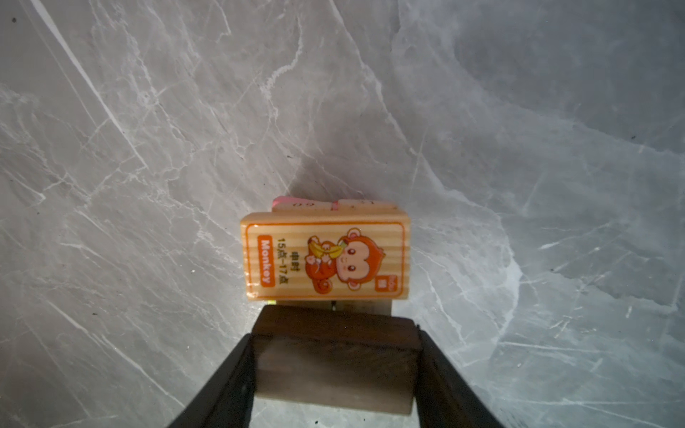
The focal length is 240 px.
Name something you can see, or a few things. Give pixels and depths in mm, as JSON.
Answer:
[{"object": "dark brown block", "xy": [334, 370], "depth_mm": 85}, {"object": "monkey block", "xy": [325, 255], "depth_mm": 86}]

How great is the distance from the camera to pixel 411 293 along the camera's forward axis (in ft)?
0.495

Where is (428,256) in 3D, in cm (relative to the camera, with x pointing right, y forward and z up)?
(5.7, 14.7, -2.8)

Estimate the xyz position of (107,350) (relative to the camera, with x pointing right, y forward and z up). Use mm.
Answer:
(-156, 165, -92)

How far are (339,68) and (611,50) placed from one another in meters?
0.142

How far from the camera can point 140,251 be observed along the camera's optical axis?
0.152 meters

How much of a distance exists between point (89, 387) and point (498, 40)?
1.090ft

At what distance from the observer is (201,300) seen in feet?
0.512

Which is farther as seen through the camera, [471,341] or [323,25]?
[471,341]

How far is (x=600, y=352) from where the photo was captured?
0.504ft

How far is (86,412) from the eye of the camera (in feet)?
0.572

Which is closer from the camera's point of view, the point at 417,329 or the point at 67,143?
the point at 417,329

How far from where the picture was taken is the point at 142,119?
13.8 cm

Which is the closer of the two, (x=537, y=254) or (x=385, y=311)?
(x=385, y=311)

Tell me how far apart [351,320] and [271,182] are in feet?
0.283

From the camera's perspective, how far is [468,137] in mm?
134

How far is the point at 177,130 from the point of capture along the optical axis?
139 millimetres

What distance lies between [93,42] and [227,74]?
0.075 meters
